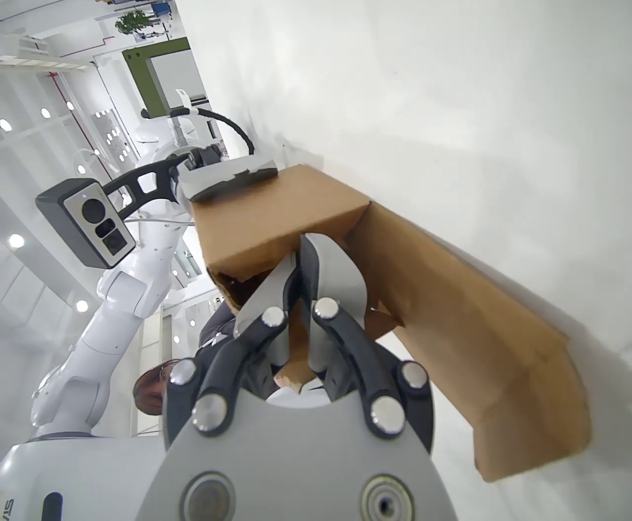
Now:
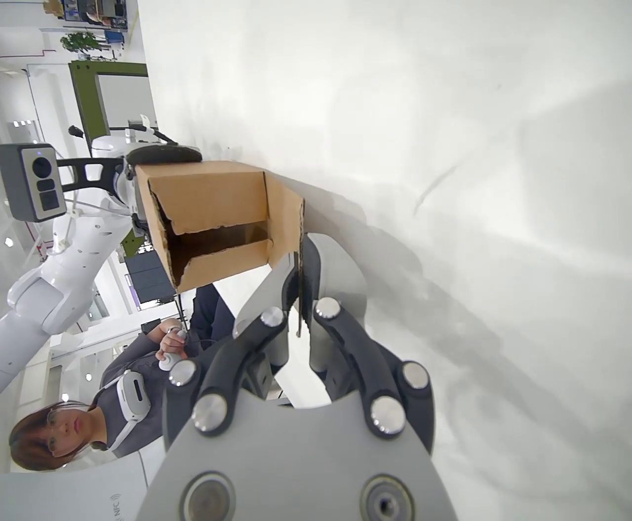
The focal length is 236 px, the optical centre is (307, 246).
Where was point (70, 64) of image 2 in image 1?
[123, 54]
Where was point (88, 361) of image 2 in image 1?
[191, 311]
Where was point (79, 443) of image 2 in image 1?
hidden
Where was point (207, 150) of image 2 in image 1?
[259, 140]
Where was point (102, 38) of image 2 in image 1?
[151, 13]
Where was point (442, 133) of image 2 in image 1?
out of view
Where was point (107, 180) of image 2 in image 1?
[165, 188]
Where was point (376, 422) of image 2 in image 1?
on the gripper
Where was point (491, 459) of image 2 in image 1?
out of view
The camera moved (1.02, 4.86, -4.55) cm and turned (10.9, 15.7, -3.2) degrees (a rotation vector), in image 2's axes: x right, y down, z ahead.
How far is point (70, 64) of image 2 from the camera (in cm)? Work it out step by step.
In image 1: (123, 54)
Lens distortion: too large to triangulate
Depth by eye ≈ 61.3 cm
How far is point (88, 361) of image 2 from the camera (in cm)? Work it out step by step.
In image 1: (191, 311)
Lens distortion: too large to triangulate
Depth by eye ≈ 461.1 cm
